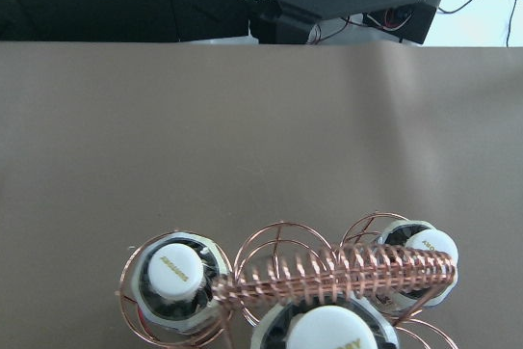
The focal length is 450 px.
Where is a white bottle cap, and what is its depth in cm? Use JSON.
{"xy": [331, 331], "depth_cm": 20.2}
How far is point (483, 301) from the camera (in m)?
0.483
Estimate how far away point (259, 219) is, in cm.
49.9
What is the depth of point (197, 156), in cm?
52.5
